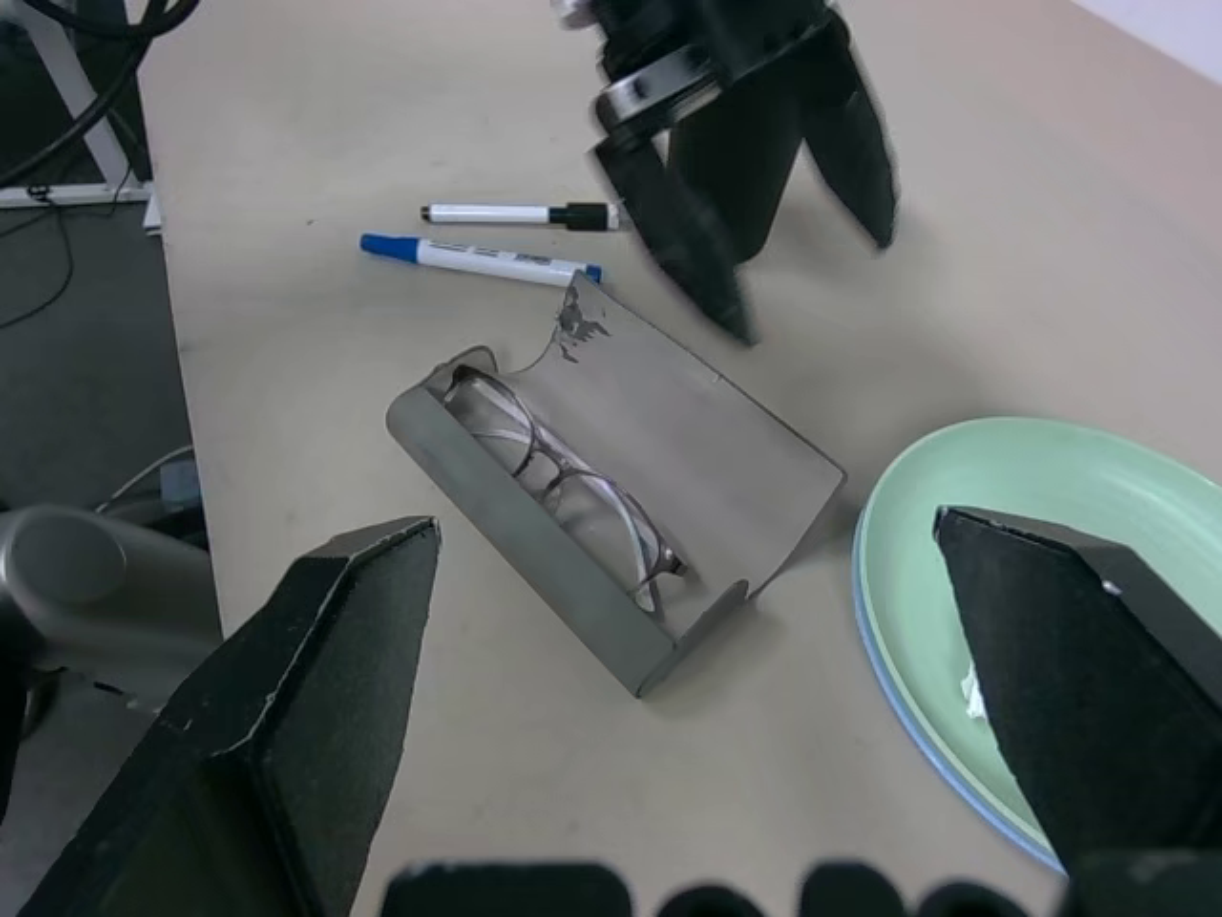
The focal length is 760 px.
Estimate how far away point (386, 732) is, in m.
0.084
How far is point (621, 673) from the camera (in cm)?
25.5
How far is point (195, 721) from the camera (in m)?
0.060
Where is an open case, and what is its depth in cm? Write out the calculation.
Location: (724, 453)
Edge pixels: (508, 561), (713, 369)
Span in the image = sqrt((713 - 508)^2 + (561 - 369)^2) = 281 px
Actual span ≈ 11.4 cm
Depth = focal length * actual span / span in the image = 760 * 11.4 / 281 = 30.8 cm
